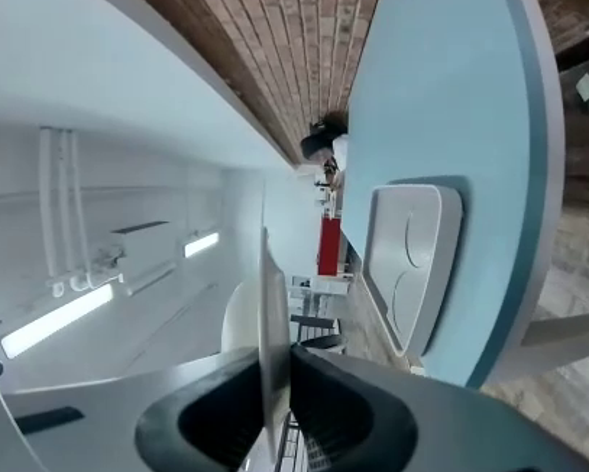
I want to know how far the spot at (x=94, y=226) is from the camera. -> about 1.9 m
Is the spot at (x=285, y=239) at less than 10 m from the camera? -> yes
Checking: how far is the spot at (x=206, y=96) from my camera right now? -> about 1.0 m
